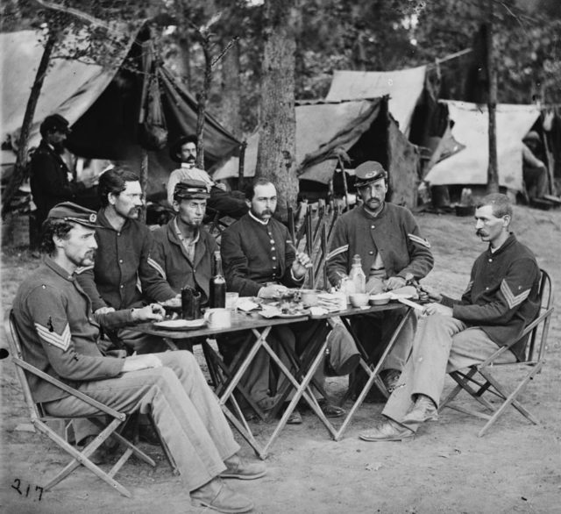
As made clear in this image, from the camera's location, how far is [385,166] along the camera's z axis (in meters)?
13.2

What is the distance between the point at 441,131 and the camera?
57.2 feet

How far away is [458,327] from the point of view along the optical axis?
16.6 feet

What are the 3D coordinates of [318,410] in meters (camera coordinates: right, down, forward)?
(0.22, 0.88, 4.81)

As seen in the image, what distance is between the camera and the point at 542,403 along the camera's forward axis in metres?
5.50

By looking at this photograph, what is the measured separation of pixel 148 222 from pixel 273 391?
18.8 feet

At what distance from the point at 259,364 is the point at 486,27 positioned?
11.7 meters

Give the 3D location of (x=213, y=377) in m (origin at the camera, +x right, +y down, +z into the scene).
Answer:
(-0.41, 0.74, 5.17)

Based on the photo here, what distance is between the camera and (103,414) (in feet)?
12.6

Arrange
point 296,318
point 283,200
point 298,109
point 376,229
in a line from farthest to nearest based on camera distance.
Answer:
point 298,109, point 283,200, point 376,229, point 296,318

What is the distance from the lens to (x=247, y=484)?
13.3 feet

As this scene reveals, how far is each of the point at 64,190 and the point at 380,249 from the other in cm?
453

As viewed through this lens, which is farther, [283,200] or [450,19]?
[450,19]

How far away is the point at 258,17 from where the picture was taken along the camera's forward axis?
36.7ft

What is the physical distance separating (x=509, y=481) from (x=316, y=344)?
4.39 ft

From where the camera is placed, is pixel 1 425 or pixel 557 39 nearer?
pixel 1 425

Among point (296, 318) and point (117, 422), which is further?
point (296, 318)

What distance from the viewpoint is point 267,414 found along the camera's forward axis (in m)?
5.05

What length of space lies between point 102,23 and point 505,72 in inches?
535

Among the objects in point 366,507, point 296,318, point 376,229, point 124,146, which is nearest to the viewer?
point 366,507

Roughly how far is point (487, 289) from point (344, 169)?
6.58m

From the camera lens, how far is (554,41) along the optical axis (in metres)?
12.1

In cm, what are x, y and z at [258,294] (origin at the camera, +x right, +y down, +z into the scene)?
(-14, 23, 523)
